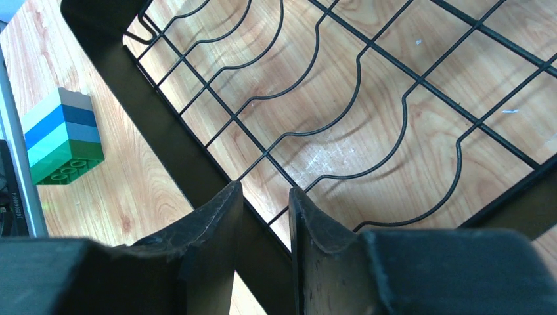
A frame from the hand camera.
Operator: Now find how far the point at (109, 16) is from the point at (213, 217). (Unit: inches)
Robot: About 8.9 in
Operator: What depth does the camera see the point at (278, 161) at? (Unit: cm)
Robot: About 20.5 cm
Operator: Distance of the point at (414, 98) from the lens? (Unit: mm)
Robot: About 172 mm
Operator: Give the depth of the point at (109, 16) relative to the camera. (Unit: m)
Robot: About 0.231 m
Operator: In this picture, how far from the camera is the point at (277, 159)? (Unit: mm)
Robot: About 206 mm
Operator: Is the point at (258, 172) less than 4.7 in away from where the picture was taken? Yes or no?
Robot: No
